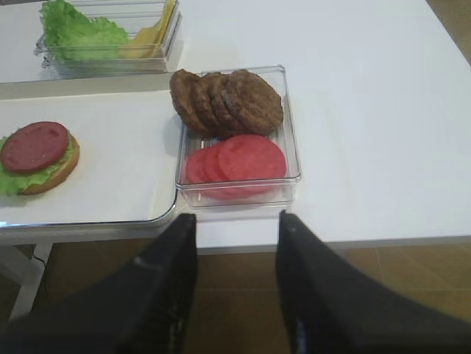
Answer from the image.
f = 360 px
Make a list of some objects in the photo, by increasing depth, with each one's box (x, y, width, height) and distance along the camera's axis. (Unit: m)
- clear plastic container: [176, 66, 125, 144]; 0.401 m
- red tomato slice: [218, 135, 68, 46]; 0.414 m
- green lettuce: [0, 137, 74, 58]; 0.426 m
- brown meat patty: [170, 69, 44, 68]; 0.435 m
- brown meat patty: [222, 70, 61, 66]; 0.446 m
- red tomato slice: [0, 122, 68, 51]; 0.449 m
- white tray: [0, 75, 181, 155]; 0.495 m
- green lettuce: [40, 0, 89, 61]; 0.536 m
- clear plastic container: [35, 0, 148, 78]; 0.671 m

